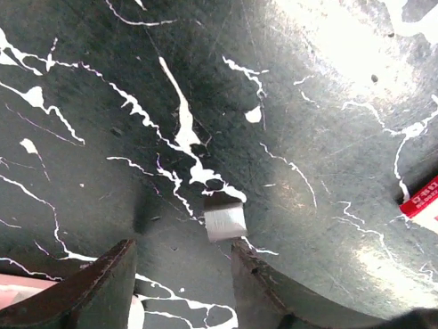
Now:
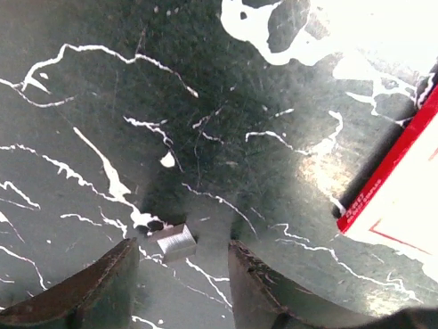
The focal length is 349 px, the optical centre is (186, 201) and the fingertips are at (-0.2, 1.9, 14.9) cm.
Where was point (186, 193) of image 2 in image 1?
[260, 154]
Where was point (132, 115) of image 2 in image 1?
[232, 56]
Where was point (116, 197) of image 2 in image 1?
[181, 146]
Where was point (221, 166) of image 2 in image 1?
[307, 131]
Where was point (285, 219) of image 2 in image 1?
[349, 198]
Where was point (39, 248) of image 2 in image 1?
[67, 191]
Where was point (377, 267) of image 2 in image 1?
[415, 256]
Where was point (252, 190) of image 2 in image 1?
[329, 162]
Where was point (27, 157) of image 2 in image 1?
[89, 80]
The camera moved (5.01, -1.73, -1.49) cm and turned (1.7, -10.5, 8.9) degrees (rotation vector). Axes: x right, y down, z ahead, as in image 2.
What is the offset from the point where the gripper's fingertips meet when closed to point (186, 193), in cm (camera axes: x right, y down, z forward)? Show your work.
In image 1: (260, 154)
Lens distortion: small
Corrected for the turn = (260, 154) rotated by (-1.7, 10.5, -8.9) degrees = (322, 146)
Parallax in x = 322 - 186 = 136 px
Pixels from centre = 322 - 186 = 136 px
Depth = (focal length · move right - pixels from centre · move ahead) / parallax = (349 · 5.01 - 136 · (-1.49)) / 136 = (1748.49 - (-202.64)) / 136 = 1951.13 / 136 = 14.3 cm
Right of the camera = (x - centre x) · depth / focal length = (186 - 186) · 14.3 / 349 = 0.0 cm
Down from the camera = (y - centre y) · depth / focal length = (193 - 201) · 14.3 / 349 = -0.3 cm
Offset = (right, down, depth) - fingertips = (0.0, -0.3, 14.3) - (-0.2, 1.9, 14.9) = (0.2, -2.2, -0.6) cm
Between the fingers? no
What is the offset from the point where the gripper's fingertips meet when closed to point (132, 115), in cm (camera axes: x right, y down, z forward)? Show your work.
In image 1: (232, 56)
Lens distortion: small
Corrected for the turn = (232, 56) rotated by (-1.7, 10.5, -8.9) degrees = (275, 53)
Parallax in x = 275 - 132 = 143 px
Pixels from centre = 275 - 186 = 89 px
Depth = (focal length · move right - pixels from centre · move ahead) / parallax = (349 · 5.01 - 89 · (-1.49)) / 143 = (1748.49 - (-132.61)) / 143 = 1881.1 / 143 = 13.2 cm
Right of the camera = (x - centre x) · depth / focal length = (132 - 186) · 13.2 / 349 = -2.0 cm
Down from the camera = (y - centre y) · depth / focal length = (115 - 201) · 13.2 / 349 = -3.3 cm
Offset = (right, down, depth) - fingertips = (-2.0, -3.3, 13.2) - (-0.2, 1.9, 14.9) = (-1.8, -5.2, -1.7) cm
Between the fingers? no
